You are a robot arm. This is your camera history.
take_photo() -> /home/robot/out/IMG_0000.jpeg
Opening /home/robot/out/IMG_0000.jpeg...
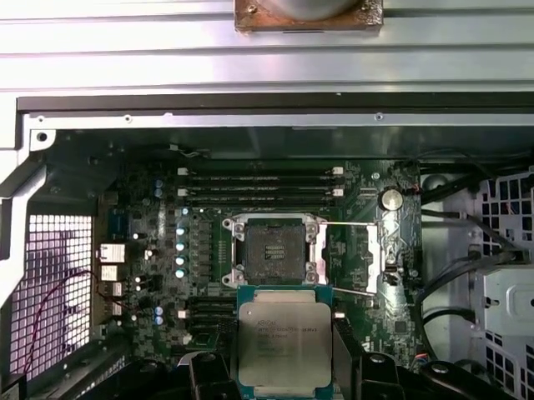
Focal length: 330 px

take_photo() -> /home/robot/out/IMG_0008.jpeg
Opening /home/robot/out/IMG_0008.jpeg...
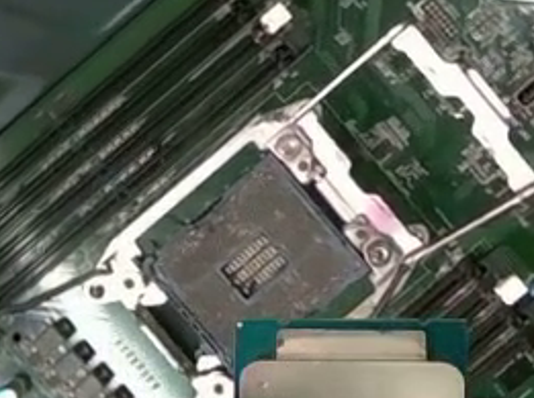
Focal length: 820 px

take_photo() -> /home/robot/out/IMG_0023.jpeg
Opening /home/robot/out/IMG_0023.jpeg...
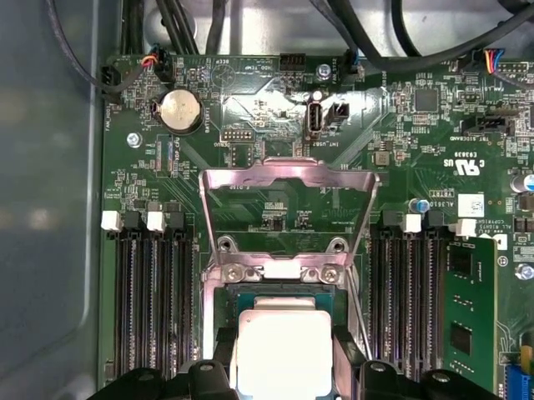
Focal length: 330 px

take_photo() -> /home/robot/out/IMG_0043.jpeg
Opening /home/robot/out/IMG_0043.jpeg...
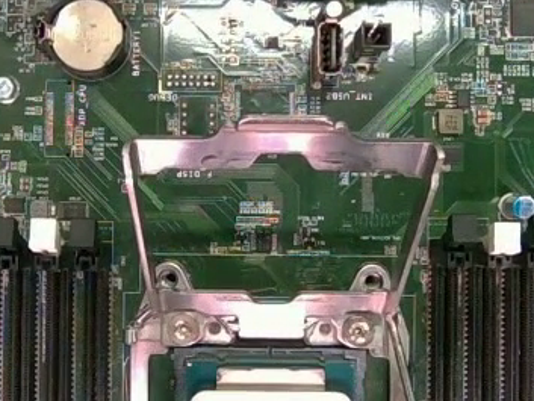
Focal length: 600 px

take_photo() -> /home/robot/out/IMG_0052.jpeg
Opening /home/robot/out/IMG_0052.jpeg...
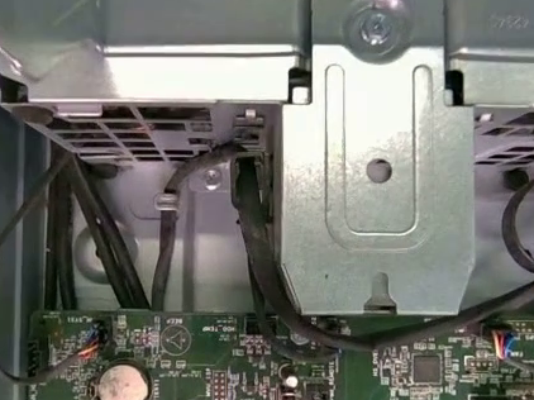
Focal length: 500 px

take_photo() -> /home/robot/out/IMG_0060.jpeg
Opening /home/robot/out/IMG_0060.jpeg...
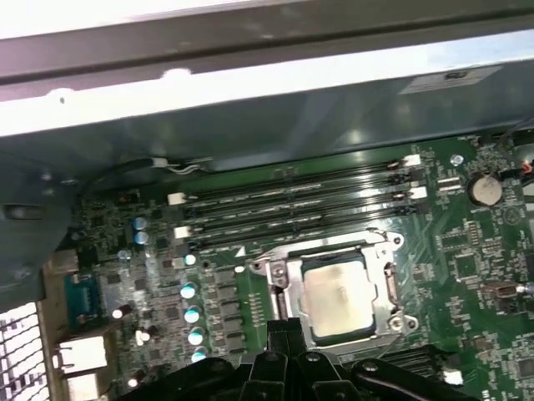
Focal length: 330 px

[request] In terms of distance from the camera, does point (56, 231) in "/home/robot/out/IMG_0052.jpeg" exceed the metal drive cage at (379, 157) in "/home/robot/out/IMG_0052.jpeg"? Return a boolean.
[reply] True
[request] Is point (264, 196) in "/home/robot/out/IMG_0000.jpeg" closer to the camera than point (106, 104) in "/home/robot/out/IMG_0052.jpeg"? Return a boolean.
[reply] False
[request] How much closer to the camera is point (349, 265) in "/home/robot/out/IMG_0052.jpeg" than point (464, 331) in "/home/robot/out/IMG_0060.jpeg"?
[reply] 0.095 metres.
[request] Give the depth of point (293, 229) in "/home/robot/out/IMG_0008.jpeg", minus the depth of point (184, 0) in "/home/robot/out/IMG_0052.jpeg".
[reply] 0.145 metres.
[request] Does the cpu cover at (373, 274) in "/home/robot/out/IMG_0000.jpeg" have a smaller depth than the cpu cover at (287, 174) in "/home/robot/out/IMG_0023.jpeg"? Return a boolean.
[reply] False
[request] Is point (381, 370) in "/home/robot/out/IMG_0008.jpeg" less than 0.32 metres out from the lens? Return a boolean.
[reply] True
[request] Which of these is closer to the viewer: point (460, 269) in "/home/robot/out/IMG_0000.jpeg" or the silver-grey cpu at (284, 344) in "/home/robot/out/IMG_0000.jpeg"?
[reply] The silver-grey cpu at (284, 344) in "/home/robot/out/IMG_0000.jpeg".
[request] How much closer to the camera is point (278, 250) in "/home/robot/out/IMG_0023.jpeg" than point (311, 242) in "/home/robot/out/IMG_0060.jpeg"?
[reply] 0.052 metres.
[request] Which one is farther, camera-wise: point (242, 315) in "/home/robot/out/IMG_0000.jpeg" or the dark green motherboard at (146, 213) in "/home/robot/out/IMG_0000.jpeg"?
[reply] The dark green motherboard at (146, 213) in "/home/robot/out/IMG_0000.jpeg".
